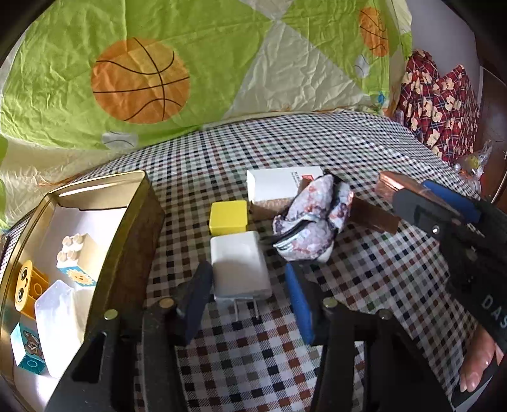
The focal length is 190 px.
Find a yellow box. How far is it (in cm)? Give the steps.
Location: (229, 216)
Opposite edges: (209, 219), (248, 215)
Size in pixels = sqrt((248 - 209)^2 + (219 - 215)^2) = 39 px
Real size ≈ 3.1 cm
Distance = focal length * real size / size in pixels = 190 * 3.1 / 39 = 15.1 cm
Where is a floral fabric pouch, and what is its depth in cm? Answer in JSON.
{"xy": [312, 219], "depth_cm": 10.6}
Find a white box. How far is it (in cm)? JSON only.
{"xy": [279, 186], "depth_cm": 17.0}
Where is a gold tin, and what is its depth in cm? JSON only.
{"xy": [139, 222], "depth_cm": 13.6}
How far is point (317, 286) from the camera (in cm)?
8.8
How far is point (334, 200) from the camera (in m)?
0.108
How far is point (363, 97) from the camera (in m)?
0.369
